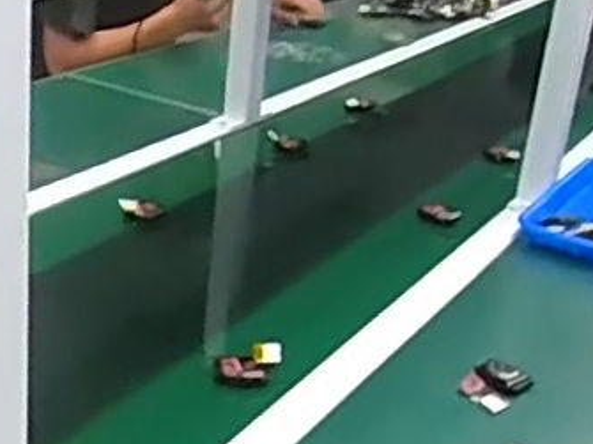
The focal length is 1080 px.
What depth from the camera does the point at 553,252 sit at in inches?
44.91

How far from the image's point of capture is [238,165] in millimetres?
1463

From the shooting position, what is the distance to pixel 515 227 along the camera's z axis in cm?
117.3

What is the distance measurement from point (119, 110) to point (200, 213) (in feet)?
0.60

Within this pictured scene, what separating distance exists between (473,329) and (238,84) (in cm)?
52.7

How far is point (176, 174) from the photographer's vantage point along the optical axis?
1453 mm

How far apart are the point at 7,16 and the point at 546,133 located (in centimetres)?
93.1

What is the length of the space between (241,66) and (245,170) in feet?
0.46

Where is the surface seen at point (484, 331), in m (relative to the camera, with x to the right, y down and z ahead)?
(0.185, 0.108, 1.065)

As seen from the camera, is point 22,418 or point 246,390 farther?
point 246,390

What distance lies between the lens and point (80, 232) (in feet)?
3.70

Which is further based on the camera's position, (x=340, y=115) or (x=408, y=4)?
(x=408, y=4)

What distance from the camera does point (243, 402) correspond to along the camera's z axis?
865mm

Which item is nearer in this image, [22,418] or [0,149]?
[0,149]

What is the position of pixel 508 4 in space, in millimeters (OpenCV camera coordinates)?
(431, -442, 2204)

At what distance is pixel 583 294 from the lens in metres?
1.10

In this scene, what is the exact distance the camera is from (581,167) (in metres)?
1.37

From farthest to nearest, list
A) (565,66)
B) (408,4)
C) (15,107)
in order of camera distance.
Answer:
1. (408,4)
2. (565,66)
3. (15,107)

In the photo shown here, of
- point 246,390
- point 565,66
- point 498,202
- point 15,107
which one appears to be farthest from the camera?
point 498,202

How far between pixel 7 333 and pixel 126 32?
127.5 centimetres

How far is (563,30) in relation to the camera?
1197 mm

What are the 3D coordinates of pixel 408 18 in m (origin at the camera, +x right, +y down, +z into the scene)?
(0.215, -0.392, 2.091)

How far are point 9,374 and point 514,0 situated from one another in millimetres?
1906
